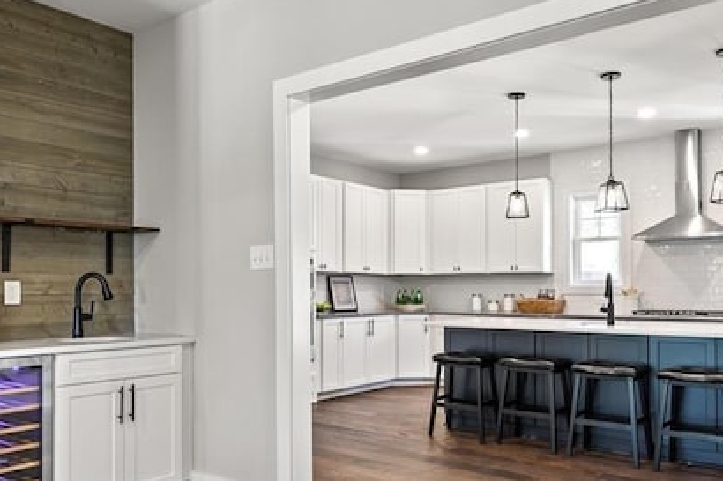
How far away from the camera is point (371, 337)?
7459 millimetres

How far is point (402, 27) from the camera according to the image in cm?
302

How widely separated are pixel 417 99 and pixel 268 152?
7.64 ft

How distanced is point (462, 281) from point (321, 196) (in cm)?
222

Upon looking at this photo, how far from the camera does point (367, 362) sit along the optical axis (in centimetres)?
739

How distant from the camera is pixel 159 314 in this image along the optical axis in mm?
4088

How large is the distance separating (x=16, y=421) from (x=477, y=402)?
3.26 m

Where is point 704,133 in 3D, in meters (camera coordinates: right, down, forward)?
(3.30, -1.03, 6.57)

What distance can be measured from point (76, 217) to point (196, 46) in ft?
3.92

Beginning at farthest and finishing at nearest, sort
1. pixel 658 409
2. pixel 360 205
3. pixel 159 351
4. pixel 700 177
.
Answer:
pixel 360 205 > pixel 700 177 > pixel 658 409 > pixel 159 351

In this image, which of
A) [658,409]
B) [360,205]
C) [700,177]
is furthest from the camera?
[360,205]

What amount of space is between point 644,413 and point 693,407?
0.31m

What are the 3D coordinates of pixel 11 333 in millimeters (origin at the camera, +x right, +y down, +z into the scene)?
(-1856, 500, 3644)

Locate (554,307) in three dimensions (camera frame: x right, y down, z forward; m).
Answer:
(2.08, 0.72, 7.26)

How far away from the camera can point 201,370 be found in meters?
3.81

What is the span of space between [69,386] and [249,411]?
879 mm

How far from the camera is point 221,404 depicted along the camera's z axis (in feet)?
12.1

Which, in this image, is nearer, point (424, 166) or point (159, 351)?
point (159, 351)

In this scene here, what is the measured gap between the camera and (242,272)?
3.63 m

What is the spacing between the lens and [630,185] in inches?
278

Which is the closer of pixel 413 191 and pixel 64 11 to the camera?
pixel 64 11

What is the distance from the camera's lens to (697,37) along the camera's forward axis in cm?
418

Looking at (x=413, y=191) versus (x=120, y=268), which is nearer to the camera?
(x=120, y=268)
